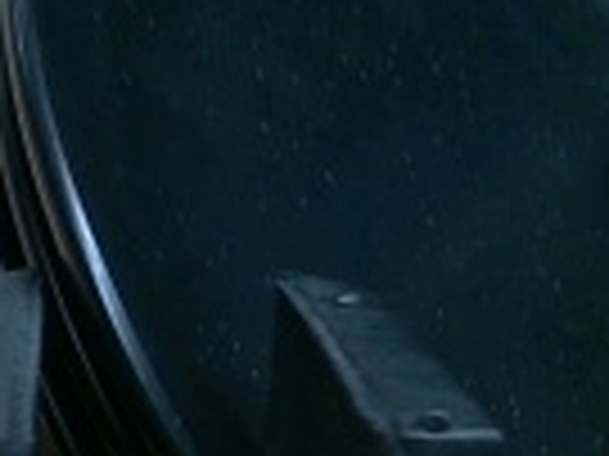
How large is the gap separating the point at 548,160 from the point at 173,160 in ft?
0.331

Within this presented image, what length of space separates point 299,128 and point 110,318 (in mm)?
94

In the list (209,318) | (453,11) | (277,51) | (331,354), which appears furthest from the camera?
(453,11)

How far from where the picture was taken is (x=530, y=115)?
0.745 ft

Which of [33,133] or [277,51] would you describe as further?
[277,51]

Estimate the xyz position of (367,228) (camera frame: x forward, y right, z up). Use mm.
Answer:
(180, 10, 0)

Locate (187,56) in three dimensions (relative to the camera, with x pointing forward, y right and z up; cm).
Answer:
(16.9, -2.0, 2.9)

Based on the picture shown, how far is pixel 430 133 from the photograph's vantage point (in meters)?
0.205

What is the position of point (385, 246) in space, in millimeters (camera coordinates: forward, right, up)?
(182, 13, -3)

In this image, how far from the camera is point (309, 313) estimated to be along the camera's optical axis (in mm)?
93

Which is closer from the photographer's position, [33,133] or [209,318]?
[33,133]

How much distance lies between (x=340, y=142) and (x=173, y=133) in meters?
0.040

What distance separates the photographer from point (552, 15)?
238 mm

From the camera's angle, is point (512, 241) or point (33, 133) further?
point (512, 241)

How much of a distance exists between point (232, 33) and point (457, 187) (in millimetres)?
55

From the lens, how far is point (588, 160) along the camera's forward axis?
23.2 cm

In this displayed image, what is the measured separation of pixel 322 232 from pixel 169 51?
0.131ft

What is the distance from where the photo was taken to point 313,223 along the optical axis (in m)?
0.172

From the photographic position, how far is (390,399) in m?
0.078

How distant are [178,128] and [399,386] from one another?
8.6 centimetres

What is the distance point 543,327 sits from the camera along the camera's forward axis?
19.7cm

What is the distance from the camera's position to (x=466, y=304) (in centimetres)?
18.8

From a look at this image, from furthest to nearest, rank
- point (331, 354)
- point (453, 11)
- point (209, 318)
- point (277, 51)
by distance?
point (453, 11), point (277, 51), point (209, 318), point (331, 354)
